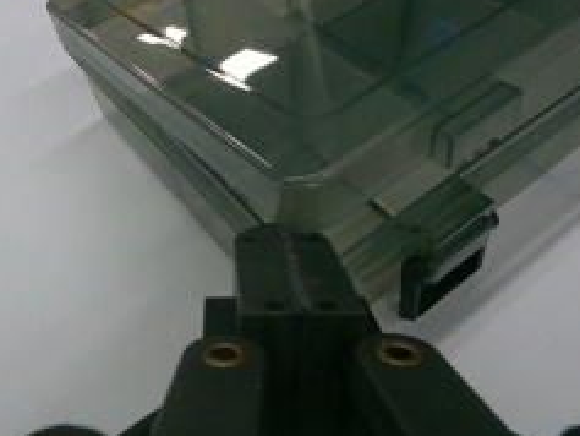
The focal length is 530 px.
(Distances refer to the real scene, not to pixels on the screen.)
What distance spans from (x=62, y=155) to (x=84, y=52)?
0.041 metres

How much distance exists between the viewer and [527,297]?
0.500 ft

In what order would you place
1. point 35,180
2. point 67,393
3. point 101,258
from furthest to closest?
point 35,180 → point 101,258 → point 67,393

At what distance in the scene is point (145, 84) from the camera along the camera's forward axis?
0.146 metres

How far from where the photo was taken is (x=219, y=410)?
6.0cm

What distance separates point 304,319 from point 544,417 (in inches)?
3.49

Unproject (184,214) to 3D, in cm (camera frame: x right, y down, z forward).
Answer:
(-3.5, -0.1, 17.3)

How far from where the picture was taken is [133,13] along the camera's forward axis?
178 mm

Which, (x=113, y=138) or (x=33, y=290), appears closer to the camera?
(x=33, y=290)

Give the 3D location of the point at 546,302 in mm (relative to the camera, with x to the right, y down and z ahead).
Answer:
(69, 23, 151)

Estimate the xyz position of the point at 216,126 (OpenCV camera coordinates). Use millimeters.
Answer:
(-16, -20, 116)

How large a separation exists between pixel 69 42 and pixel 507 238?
0.508 feet

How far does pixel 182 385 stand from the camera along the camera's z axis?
6.4cm

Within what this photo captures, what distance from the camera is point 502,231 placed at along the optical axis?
16.5 centimetres

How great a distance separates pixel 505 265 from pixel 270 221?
0.083m

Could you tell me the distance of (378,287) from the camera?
0.133 metres

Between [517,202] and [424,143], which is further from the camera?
[517,202]

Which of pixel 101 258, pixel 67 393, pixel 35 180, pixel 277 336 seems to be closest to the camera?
pixel 277 336

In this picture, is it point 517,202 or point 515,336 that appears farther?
point 517,202

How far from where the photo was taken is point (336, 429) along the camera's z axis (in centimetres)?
8.0

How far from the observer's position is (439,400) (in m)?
0.063

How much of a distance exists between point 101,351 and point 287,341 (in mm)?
89

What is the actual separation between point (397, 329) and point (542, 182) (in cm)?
7.6
